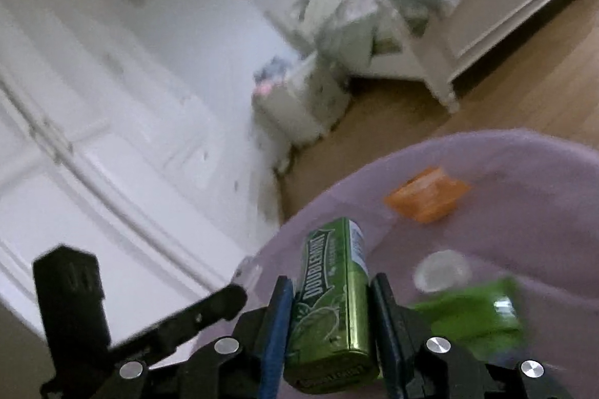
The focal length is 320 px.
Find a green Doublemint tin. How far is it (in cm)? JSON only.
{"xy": [333, 305], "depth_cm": 10.8}
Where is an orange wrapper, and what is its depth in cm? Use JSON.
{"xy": [428, 197], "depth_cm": 28.9}
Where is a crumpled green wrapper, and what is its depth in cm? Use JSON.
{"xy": [474, 320], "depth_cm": 18.3}
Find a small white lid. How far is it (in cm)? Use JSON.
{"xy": [443, 271], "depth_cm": 23.6}
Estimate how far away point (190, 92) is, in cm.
209.5
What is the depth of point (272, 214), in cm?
181.3
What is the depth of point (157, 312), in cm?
61.4
